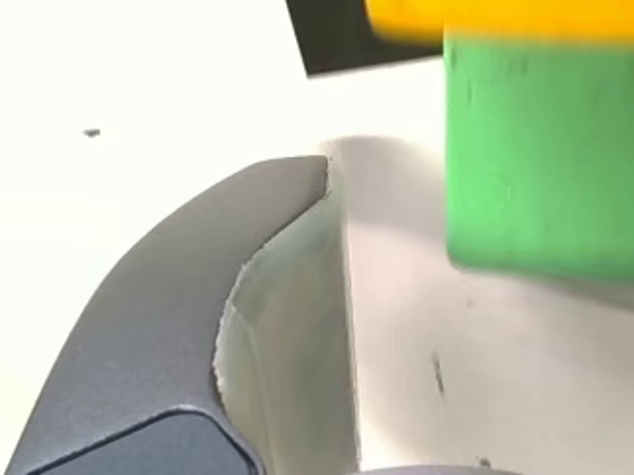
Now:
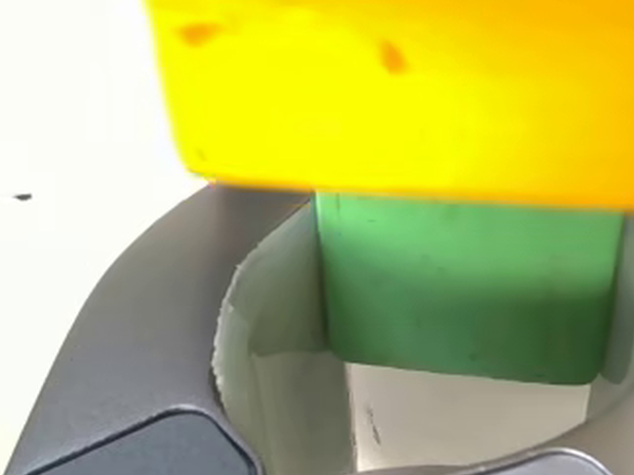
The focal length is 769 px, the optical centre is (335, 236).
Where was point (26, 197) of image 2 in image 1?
[94, 133]
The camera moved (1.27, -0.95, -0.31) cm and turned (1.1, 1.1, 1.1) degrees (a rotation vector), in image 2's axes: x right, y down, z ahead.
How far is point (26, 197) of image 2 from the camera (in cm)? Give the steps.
Same point in image 1: (94, 133)
Lens distortion: small
Without the rotation = (94, 133) rotated by (-1.1, -1.1, -1.1) degrees = (76, 152)
Disparity in x = 76 − 26 = 50 px
Pixels from centre = 76 − 335 = -259 px
Depth = (focal length × move right − pixels from centre × move ahead) / disparity = (769 × 1.27 − (-259) × (-0.31)) / 50 = (976.63 − 80.29) / 50 = 896.34 / 50 = 17.9 cm
